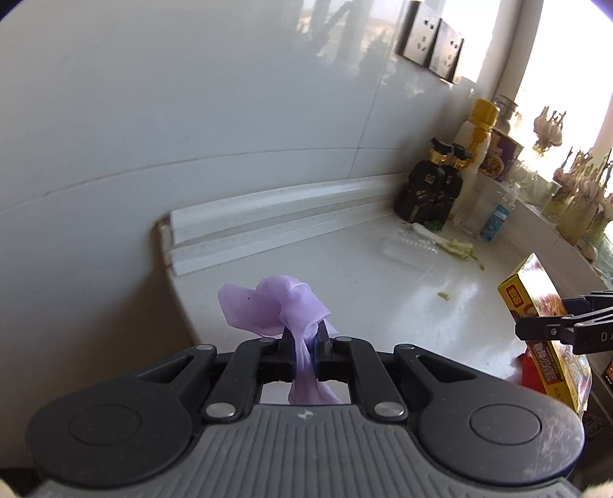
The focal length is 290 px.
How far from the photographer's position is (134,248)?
0.241 metres

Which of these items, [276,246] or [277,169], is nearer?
[277,169]

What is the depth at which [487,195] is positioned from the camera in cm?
46.6

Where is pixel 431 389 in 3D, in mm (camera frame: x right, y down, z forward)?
(33, 35, 63)

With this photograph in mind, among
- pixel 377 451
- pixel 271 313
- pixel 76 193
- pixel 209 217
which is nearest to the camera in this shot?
pixel 377 451

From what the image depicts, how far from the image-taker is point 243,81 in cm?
20.3

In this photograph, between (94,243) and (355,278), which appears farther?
(355,278)

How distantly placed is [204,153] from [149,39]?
0.117m

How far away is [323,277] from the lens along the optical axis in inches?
12.77

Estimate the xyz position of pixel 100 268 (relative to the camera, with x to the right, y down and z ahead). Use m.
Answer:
(-0.198, 0.012, 0.226)

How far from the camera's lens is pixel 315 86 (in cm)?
24.8

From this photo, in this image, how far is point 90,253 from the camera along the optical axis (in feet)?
0.687

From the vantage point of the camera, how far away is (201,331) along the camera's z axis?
23.8 cm

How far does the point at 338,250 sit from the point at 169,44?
0.303m

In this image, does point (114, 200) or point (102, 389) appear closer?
point (102, 389)

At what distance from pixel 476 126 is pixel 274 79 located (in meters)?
0.371

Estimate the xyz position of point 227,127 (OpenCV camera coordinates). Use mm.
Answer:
(-67, -114, 227)

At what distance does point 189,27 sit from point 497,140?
1.831ft

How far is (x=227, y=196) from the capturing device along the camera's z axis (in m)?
0.278

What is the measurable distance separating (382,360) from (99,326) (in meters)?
0.320

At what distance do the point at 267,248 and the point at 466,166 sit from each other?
380mm

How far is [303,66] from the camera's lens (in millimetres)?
224

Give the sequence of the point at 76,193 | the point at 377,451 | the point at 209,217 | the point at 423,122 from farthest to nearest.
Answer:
the point at 423,122 > the point at 209,217 > the point at 76,193 > the point at 377,451
